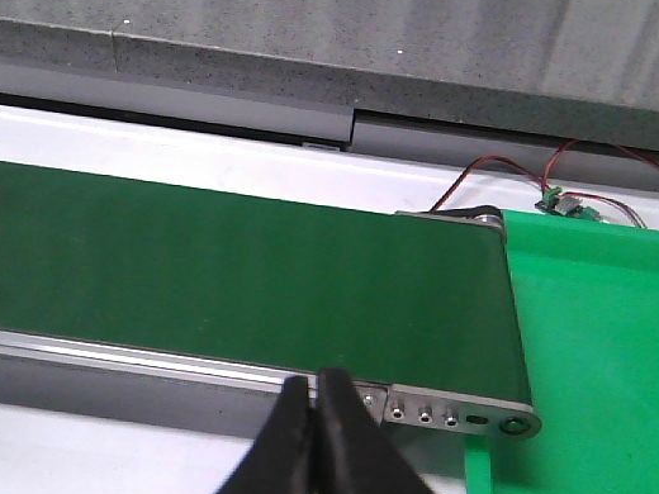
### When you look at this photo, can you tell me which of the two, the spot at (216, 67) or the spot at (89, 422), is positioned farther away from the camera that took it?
The spot at (216, 67)

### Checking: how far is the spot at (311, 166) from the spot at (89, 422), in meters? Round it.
Roughly 0.29 m

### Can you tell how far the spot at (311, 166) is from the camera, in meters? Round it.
Roughly 0.57 m

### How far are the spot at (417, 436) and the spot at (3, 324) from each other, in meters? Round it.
Roughly 0.25 m

